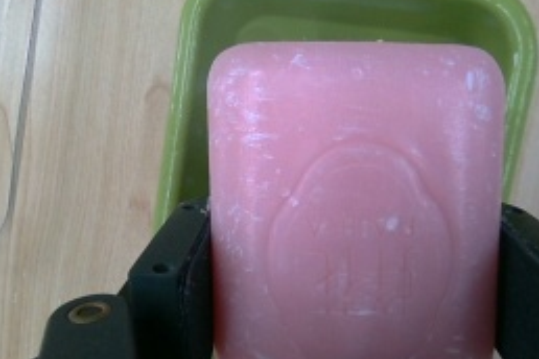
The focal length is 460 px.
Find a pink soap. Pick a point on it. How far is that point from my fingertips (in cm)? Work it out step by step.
Where the fingertips would meet: pixel (341, 231), depth ≈ 11.2 cm
Pink soap: pixel (358, 124), depth ≈ 6.5 cm
Ahead = object depth − fingertip depth = 6.5 − 11.2 = -4.7 cm
Right of the fingertips ≈ -0.2 cm
Down from the fingertips ≈ -1.6 cm
Straight-line distance = √(ahead² + right² + down²) = √((-4.7)² + (-0.2)² + (-1.6)²) = 5.0 cm
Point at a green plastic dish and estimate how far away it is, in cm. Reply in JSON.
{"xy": [456, 9], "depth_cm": 11.0}
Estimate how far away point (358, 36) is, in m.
0.13
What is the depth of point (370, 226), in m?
0.07
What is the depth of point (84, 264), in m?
0.17
